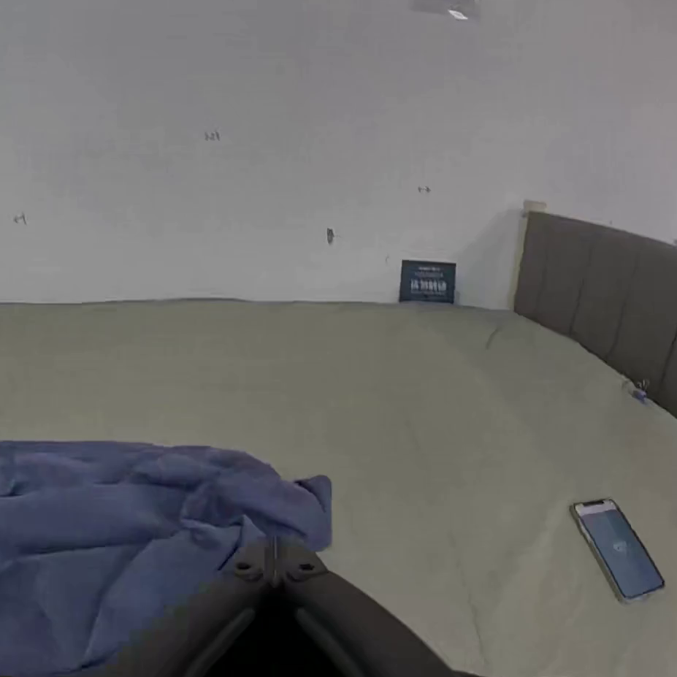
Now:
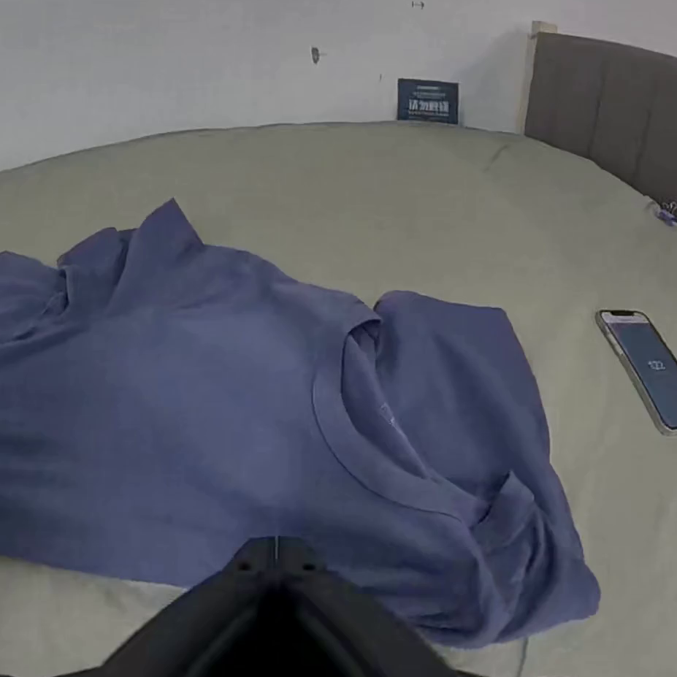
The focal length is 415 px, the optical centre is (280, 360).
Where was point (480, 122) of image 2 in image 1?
[474, 300]
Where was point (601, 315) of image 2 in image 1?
[574, 507]
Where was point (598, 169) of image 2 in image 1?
[580, 349]
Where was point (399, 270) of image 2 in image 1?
[410, 480]
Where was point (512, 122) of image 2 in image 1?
[503, 300]
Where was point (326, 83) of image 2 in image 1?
[339, 262]
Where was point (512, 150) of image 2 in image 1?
[503, 333]
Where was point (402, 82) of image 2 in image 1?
[405, 264]
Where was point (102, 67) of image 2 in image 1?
[136, 224]
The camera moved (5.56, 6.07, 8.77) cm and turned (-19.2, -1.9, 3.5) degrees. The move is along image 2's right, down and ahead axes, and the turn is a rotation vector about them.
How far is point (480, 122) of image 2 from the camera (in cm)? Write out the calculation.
In image 1: (474, 300)
Lens distortion: too large to triangulate
Depth by eye ≈ 98.3 cm
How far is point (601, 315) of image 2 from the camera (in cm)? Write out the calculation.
In image 1: (574, 507)
Lens distortion: too large to triangulate
Depth by eye ≈ 32.7 cm
